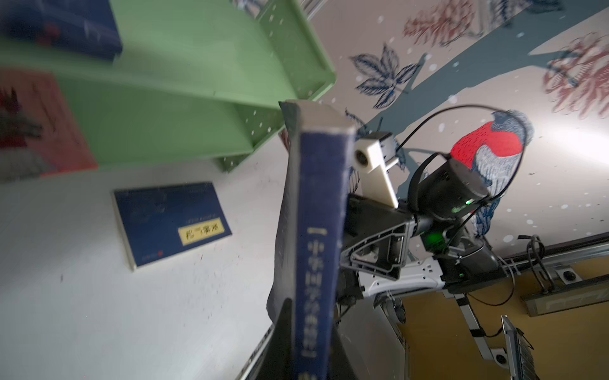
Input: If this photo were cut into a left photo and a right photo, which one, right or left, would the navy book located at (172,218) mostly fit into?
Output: left
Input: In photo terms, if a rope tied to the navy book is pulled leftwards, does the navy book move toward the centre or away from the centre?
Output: away from the centre
